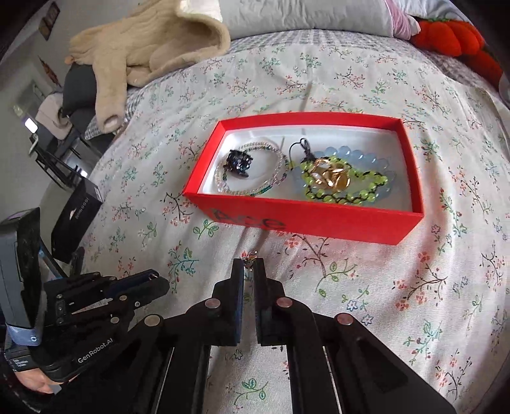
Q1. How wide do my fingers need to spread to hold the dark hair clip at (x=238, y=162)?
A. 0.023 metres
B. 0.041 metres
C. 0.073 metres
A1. A

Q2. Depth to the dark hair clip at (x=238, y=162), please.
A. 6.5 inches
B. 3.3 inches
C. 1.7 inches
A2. A

